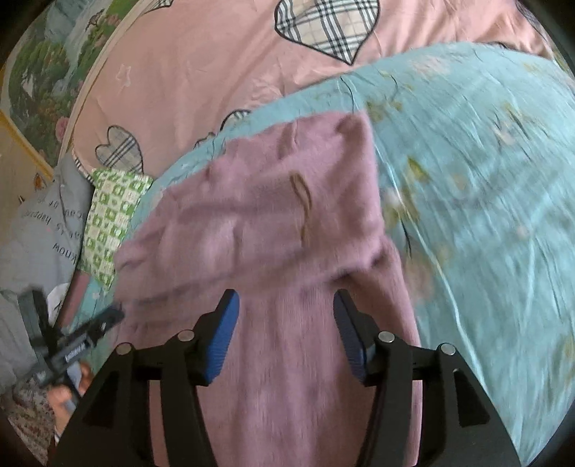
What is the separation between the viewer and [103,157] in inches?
18.32

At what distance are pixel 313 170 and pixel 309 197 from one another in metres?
0.04

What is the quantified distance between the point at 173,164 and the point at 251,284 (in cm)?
44.3

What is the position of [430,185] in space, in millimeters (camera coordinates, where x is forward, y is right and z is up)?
(168, 132, 50)

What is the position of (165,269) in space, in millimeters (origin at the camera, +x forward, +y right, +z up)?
(273, -165, -40)

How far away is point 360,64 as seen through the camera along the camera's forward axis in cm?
29.7

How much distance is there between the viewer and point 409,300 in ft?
0.43

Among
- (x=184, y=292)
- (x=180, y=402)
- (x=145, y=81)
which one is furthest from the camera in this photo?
(x=145, y=81)

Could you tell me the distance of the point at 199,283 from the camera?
0.23m

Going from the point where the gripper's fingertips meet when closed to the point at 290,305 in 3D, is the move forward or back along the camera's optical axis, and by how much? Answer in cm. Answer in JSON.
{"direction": "forward", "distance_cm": 5.4}

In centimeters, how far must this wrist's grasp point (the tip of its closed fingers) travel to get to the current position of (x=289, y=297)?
5.5

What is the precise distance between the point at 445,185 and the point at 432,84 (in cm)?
17.0

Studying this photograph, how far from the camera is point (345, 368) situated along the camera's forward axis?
139mm

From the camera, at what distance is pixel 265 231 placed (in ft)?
0.70

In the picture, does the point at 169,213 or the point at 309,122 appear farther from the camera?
the point at 169,213

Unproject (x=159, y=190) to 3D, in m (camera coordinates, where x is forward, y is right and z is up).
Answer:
(0.461, -0.301, 0.117)

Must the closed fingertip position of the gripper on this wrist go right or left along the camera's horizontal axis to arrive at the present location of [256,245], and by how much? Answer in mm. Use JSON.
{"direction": "left", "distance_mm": 29}

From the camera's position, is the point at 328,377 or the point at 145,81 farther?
the point at 145,81

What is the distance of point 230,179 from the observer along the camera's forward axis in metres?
0.29

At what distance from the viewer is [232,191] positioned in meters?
0.28

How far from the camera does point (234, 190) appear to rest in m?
0.28

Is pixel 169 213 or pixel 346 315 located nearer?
pixel 346 315

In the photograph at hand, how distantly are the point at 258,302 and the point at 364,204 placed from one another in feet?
0.41

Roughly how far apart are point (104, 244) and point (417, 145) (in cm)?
73.5

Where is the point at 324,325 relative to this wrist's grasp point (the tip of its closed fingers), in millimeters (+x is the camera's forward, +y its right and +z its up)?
(36, 29, -31)

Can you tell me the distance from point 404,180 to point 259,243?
0.503 feet

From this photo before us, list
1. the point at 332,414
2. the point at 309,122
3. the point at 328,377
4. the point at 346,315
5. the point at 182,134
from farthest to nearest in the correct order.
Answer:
the point at 182,134 > the point at 309,122 > the point at 328,377 > the point at 332,414 > the point at 346,315
